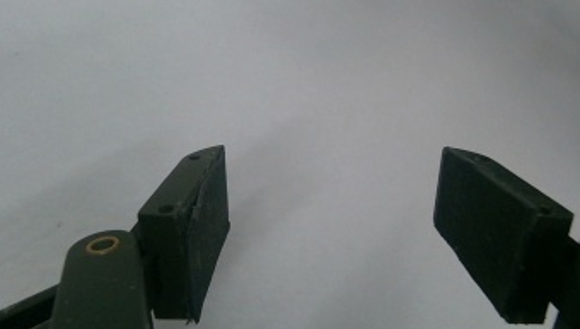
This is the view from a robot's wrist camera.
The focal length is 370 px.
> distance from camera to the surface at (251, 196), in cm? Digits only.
14.8
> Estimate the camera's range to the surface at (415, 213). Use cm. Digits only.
17.7
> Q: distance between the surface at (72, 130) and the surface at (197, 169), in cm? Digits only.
7.5
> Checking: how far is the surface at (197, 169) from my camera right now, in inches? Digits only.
3.3
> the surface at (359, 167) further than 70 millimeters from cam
yes
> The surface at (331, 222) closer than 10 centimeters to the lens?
no
